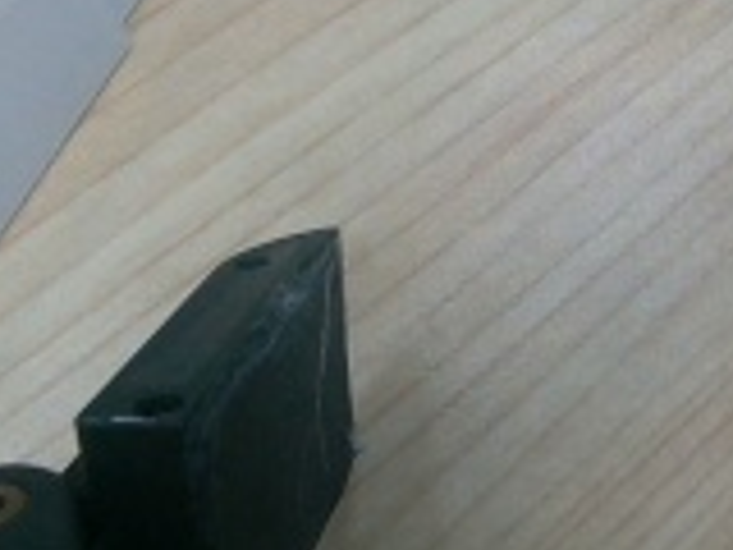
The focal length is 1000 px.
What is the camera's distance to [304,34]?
133 mm

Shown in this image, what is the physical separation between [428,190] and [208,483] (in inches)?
2.38

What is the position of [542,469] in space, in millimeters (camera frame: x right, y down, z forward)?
(18, 20, 100)

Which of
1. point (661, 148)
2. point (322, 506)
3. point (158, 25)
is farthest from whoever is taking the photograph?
point (158, 25)

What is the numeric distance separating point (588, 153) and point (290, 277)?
0.050 metres

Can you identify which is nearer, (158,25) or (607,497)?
(607,497)

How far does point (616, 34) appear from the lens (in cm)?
12.5

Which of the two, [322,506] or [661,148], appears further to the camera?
[661,148]

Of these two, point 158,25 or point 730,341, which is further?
point 158,25

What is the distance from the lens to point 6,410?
0.372 feet

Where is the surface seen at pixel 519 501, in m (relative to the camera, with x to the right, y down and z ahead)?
(0.016, 0.023, 0.099)

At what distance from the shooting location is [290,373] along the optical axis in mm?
78

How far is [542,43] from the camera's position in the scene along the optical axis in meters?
0.126

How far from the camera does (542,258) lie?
0.112 m

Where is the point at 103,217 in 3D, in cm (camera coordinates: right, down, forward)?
(-3.0, -0.7, 12.4)

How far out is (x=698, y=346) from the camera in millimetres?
103

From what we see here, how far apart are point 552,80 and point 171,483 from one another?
0.256 ft

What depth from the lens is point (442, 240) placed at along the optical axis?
0.115 meters

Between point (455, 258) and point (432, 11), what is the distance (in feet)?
0.123

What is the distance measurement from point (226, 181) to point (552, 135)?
3.9 cm

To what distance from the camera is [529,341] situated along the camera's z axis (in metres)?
0.107

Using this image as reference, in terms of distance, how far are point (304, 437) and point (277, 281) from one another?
13mm

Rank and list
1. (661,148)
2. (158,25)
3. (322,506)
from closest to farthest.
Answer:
1. (322,506)
2. (661,148)
3. (158,25)
